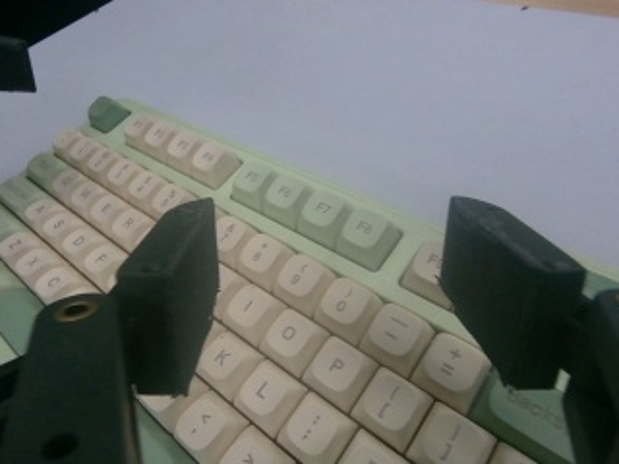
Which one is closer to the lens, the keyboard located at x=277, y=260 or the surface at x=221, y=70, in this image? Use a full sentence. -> Of the keyboard located at x=277, y=260 and the surface at x=221, y=70, the camera is closer to the keyboard located at x=277, y=260.
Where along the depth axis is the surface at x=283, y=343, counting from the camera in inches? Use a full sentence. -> The estimated depth of the surface at x=283, y=343 from the camera is 5.4 inches.
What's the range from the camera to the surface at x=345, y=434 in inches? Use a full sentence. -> Seen from the camera, the surface at x=345, y=434 lies at a depth of 4.7 inches.
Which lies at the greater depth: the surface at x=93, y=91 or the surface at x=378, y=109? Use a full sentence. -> In terms of distance to the camera, between the surface at x=93, y=91 and the surface at x=378, y=109 the larger belongs to the surface at x=93, y=91.
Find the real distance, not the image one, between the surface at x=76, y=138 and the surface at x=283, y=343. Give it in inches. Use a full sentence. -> Between the surface at x=76, y=138 and the surface at x=283, y=343, the distance is 6.9 inches.
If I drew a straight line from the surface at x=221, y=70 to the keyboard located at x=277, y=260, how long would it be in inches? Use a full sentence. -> The surface at x=221, y=70 and the keyboard located at x=277, y=260 are 8.7 inches apart.
